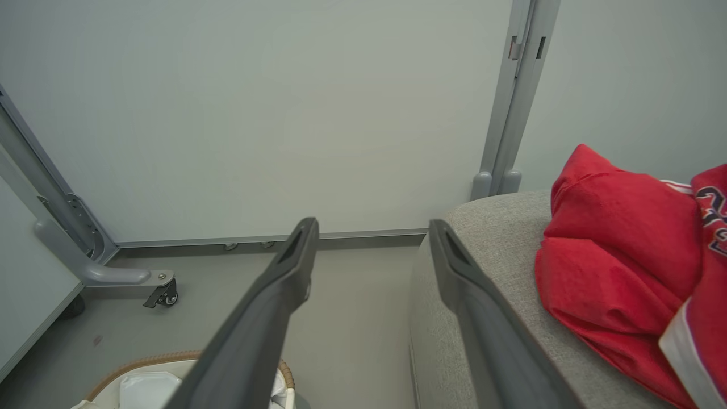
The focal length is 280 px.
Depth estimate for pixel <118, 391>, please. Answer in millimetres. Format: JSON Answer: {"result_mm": 377}
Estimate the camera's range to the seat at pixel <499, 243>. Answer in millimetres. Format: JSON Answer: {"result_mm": 286}
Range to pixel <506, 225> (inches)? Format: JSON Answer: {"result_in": 12.0}
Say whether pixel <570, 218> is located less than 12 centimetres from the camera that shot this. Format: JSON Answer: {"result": false}
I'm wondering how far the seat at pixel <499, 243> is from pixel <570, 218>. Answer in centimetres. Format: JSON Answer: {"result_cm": 8.0}
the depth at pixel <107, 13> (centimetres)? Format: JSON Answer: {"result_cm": 42.7}
